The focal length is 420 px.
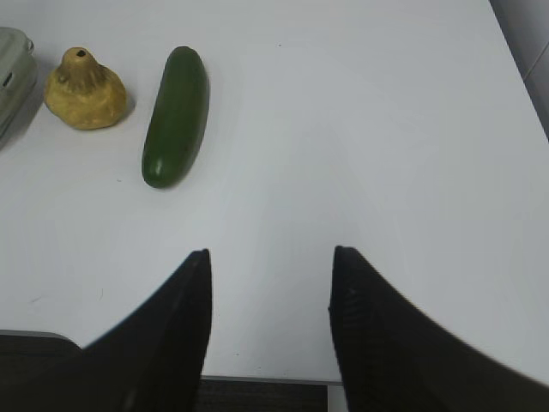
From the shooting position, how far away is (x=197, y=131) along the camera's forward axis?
41.7 cm

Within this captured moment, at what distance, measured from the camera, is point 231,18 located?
549 millimetres

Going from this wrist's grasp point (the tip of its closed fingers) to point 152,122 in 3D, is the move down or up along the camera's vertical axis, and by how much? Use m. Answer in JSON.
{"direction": "up", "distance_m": 0.091}

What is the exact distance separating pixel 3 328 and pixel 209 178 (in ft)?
0.667

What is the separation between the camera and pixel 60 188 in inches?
15.57

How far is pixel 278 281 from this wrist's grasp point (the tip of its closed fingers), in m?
0.237

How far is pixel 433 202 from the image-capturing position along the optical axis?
401mm

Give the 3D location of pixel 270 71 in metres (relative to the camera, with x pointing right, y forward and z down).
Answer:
(-0.007, 0.495, -0.140)

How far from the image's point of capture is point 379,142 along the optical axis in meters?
0.441

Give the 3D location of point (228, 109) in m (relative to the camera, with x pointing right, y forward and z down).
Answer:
(-0.052, 0.459, -0.088)

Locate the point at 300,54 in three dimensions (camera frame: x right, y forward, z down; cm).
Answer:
(2.9, 51.3, -16.5)

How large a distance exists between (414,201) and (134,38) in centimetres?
38.2

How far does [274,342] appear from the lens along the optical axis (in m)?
0.325

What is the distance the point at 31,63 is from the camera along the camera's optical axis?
0.420 meters

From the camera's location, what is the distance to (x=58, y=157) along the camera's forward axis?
41.5 cm

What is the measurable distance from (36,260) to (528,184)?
458mm

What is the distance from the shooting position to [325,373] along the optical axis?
314mm

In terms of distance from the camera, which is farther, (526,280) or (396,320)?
(526,280)

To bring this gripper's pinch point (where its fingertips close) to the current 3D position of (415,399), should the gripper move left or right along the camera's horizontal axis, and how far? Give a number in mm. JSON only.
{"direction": "right", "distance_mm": 21}

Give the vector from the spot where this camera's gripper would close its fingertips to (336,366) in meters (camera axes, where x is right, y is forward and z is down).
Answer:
(0.046, 0.196, 0.107)

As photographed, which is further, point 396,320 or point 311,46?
point 311,46

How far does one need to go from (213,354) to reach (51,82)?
0.935ft

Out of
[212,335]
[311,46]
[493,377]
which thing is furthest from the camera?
[311,46]

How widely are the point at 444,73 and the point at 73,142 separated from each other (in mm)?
421

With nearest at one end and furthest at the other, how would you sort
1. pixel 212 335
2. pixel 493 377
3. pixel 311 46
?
1. pixel 493 377
2. pixel 212 335
3. pixel 311 46

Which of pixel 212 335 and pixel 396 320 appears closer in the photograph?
pixel 396 320

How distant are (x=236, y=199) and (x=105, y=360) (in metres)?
0.327
